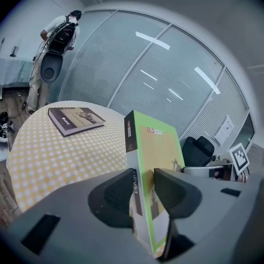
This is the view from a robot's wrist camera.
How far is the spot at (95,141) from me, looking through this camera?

Somewhere near 30.3 cm.

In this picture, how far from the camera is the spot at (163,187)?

7.5 cm or so.

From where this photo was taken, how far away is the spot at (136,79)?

88.6 cm or so.

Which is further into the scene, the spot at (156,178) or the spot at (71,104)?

The spot at (71,104).

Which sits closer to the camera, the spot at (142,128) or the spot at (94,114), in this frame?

The spot at (142,128), I think.

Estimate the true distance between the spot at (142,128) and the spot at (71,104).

Roughly 54.4 cm in a straight line.

